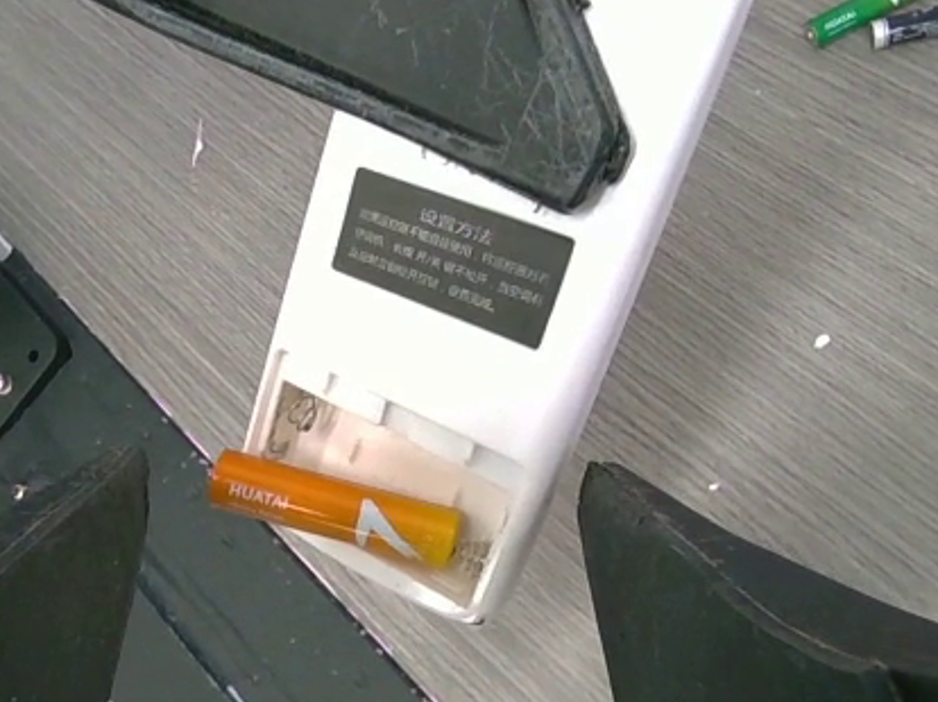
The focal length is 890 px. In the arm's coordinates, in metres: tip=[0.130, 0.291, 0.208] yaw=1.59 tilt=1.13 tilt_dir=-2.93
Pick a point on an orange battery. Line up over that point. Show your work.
Orange battery: pixel (336, 508)
Spot straight below the gripper: (361, 477)
Error right in the picture ≈ -0.004 m
Error up in the picture ≈ -0.005 m
Picture right, in the arm's axes = (cos(yaw), sin(yaw)) = (cos(1.59), sin(1.59)) = (-0.019, 1.000)
Picture up, in the arm's axes = (-sin(yaw), cos(yaw)) = (-1.000, -0.019)
Move = error right * picture right + error up * picture up = -0.004 * (-0.019, 1.000) + (-0.005) * (-1.000, -0.019) = (0.005, -0.004) m
New position = tip + move = (0.130, 0.291) + (0.005, -0.004) = (0.135, 0.287) m
Length of the move = sqrt(0.005^2 + (-0.004)^2) = 0.006 m
Already lined up (within 0.02 m)? 0.006 < 0.02, so yes
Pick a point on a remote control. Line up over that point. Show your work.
Remote control: pixel (454, 261)
Spot straight below the gripper: (361, 477)
Error right in the picture ≈ 0.022 m
Error up in the picture ≈ 0.030 m
Picture right, in the arm's axes = (cos(yaw), sin(yaw)) = (cos(1.59), sin(1.59)) = (-0.019, 1.000)
Picture up, in the arm's axes = (-sin(yaw), cos(yaw)) = (-1.000, -0.019)
Move = error right * picture right + error up * picture up = 0.022 * (-0.019, 1.000) + 0.030 * (-1.000, -0.019) = (-0.030, 0.021) m
New position = tip + move = (0.130, 0.291) + (-0.030, 0.021) = (0.100, 0.312) m
Length of the move = sqrt((-0.030)^2 + 0.021^2) = 0.037 m
Already lined up (within 0.02 m)? 0.037 >= 0.02, so no
